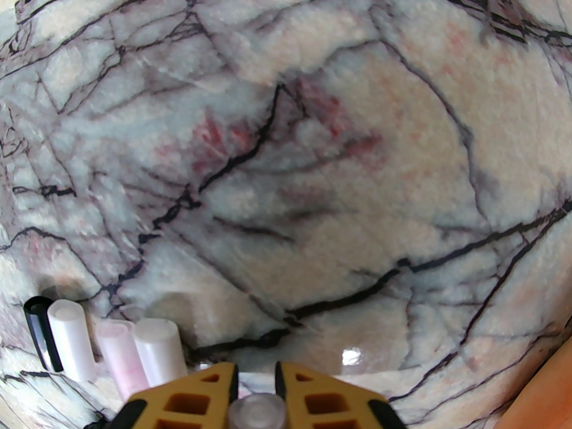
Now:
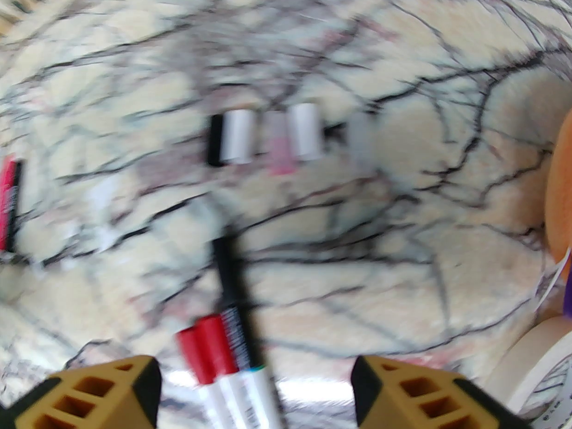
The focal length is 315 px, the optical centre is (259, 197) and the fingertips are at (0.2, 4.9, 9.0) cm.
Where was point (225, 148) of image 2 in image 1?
[60, 363]
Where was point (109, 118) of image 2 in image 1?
out of view
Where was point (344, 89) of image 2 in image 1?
[230, 282]
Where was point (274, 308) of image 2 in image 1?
out of view
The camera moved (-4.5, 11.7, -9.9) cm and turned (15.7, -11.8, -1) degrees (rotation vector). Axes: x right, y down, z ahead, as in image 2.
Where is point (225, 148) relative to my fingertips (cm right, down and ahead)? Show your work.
In image 1: (60, 363)
Lens distortion: too large to triangulate
Depth ≈ 18.5 cm
Right of the camera = (x - centre x) · depth / focal length = (225 - 259) · 18.5 / 315 = -2.0 cm
Down from the camera = (y - centre y) · depth / focal length = (148 - 197) · 18.5 / 315 = -2.9 cm
Offset = (right, down, depth) - fingertips = (-2.0, -2.9, 18.5) - (0.2, 4.9, 9.0) = (-2.2, -7.8, 9.5) cm
Between the fingers? no
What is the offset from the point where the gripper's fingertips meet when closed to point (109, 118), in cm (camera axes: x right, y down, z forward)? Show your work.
In image 1: out of view, so can't triangulate
Depth ≈ 23.6 cm
Right of the camera ≈ -12.7 cm
Down from the camera ≈ -6.7 cm
Offset = (right, down, depth) - fingertips = (-12.7, -6.7, 23.6) - (0.2, 4.9, 9.0) = (-12.9, -11.6, 14.6) cm
Between the fingers? no
